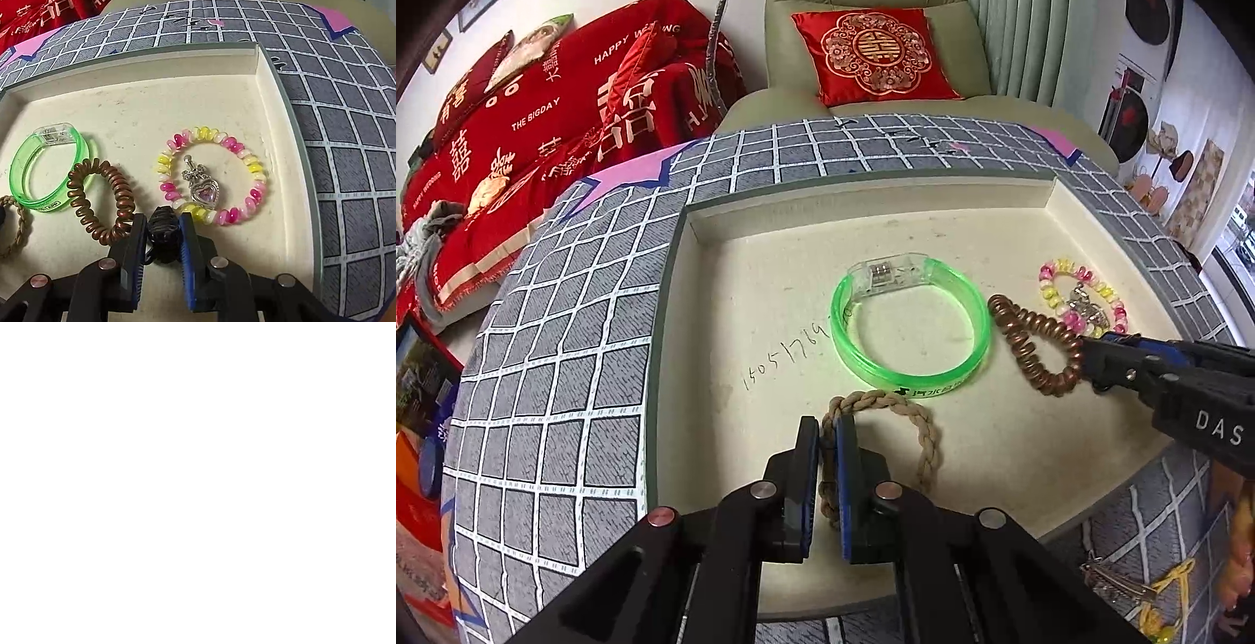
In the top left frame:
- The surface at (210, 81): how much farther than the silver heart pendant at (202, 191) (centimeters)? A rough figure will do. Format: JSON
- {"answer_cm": 6}
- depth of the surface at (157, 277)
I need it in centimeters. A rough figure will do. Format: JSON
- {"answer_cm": 11}
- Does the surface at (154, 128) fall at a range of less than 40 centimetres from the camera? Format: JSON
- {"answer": true}
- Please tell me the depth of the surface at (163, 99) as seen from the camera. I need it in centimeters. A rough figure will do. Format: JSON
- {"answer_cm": 19}
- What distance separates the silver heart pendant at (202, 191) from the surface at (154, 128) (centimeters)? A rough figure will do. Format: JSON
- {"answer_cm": 7}
